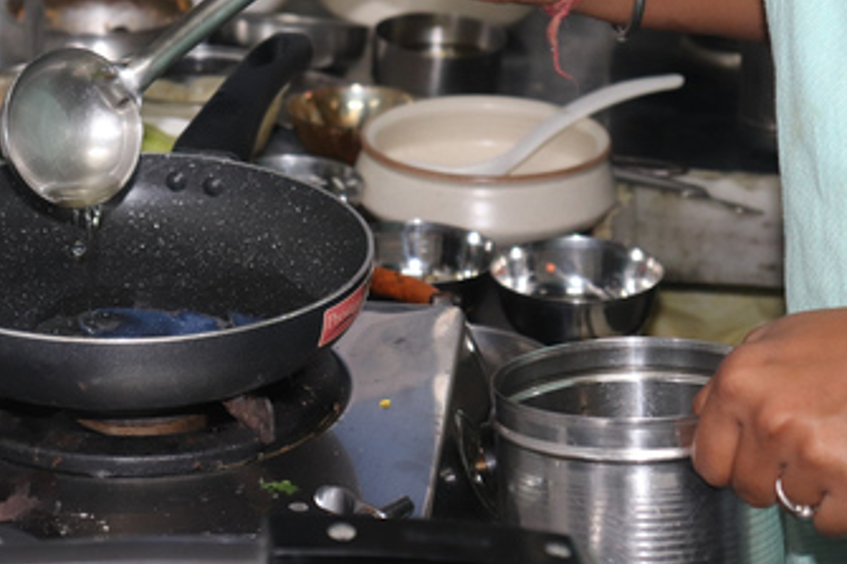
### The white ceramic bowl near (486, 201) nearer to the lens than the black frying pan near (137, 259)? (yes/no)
no

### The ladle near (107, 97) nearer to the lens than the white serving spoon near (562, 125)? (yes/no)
yes

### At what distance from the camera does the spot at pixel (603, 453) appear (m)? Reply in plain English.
The camera is separated from the spot at pixel (603, 453) by 1.064 m.

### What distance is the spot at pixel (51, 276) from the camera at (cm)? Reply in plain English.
Seen from the camera, the spot at pixel (51, 276) lies at a depth of 121.2 cm.

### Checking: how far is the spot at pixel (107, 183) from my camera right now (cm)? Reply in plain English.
The distance from the camera to the spot at pixel (107, 183) is 120.5 cm.

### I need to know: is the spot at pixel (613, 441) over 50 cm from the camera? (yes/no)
yes

